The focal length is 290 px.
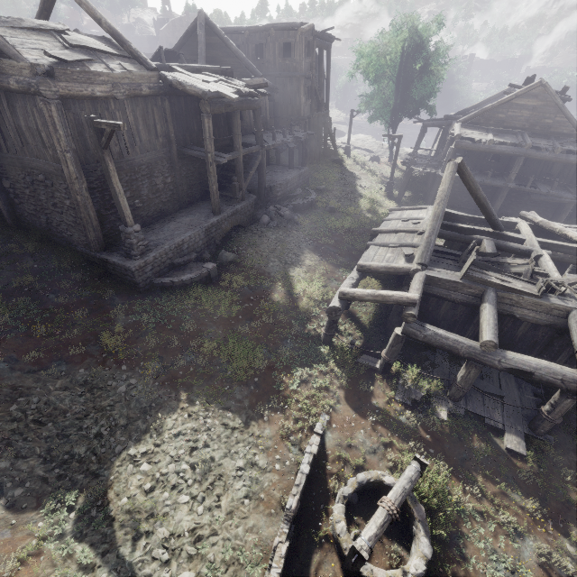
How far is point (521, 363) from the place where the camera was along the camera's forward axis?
7.96 meters

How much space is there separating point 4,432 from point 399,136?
2687cm

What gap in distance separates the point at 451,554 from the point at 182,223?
14.8 m

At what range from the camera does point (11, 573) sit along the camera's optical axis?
4801 millimetres

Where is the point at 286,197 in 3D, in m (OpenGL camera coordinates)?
(-0.16, 6.29, -20.03)

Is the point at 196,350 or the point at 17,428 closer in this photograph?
the point at 17,428

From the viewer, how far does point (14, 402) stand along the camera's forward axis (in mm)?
7098

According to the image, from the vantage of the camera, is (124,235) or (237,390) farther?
(124,235)

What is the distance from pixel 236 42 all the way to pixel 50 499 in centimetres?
2905

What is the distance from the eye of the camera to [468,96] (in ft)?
195

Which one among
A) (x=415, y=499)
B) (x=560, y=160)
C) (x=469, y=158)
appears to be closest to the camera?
(x=415, y=499)

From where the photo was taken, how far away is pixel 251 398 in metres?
8.93

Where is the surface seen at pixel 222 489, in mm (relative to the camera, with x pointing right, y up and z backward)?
(-1591, -4837, -6926)

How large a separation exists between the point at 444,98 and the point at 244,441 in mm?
74326

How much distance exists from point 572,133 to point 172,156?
26971 mm

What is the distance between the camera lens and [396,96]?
3097 centimetres

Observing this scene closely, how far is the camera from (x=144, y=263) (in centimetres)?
1114

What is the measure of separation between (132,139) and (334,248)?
36.6 ft

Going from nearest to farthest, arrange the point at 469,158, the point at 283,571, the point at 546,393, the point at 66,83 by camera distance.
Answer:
the point at 283,571
the point at 66,83
the point at 546,393
the point at 469,158

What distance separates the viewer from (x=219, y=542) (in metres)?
6.14

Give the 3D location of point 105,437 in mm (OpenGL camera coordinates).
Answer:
(-4669, -3816, -7379)

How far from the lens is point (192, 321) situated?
10.9m
